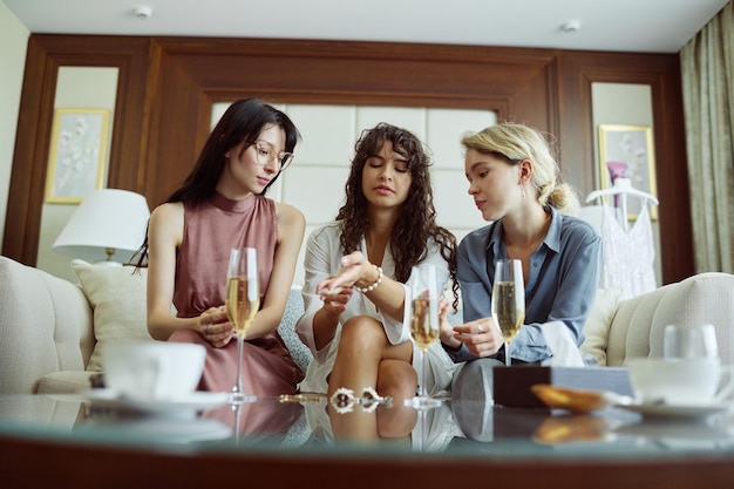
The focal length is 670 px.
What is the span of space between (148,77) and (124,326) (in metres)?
2.02

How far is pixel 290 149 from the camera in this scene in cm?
205

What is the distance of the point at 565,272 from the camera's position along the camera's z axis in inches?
69.0

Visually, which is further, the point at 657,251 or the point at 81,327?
the point at 657,251

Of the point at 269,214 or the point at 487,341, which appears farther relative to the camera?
the point at 269,214

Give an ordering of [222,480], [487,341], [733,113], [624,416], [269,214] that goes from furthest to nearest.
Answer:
[733,113] → [269,214] → [487,341] → [624,416] → [222,480]

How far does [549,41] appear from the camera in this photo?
3.90 metres

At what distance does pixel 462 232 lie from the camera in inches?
147

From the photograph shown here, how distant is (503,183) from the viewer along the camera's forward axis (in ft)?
6.18

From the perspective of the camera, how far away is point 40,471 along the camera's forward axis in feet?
1.73

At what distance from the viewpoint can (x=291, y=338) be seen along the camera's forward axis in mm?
2344

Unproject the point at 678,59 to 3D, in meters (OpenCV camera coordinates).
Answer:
(1.85, -1.10, 4.01)

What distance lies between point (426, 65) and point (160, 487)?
3678 millimetres

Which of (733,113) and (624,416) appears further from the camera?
(733,113)

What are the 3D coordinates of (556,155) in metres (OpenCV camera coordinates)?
(1.08, -0.51, 3.84)

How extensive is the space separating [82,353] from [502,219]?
1492mm

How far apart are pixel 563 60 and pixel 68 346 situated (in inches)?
122

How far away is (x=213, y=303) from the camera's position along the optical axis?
184cm

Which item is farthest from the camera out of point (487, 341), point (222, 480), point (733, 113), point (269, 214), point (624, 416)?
point (733, 113)

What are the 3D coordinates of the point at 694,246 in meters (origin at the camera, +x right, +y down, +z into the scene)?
(1.82, 0.01, 3.74)

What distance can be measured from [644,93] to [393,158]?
2.58 metres

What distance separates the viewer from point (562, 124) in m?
3.88

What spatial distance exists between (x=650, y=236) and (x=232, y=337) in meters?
2.40
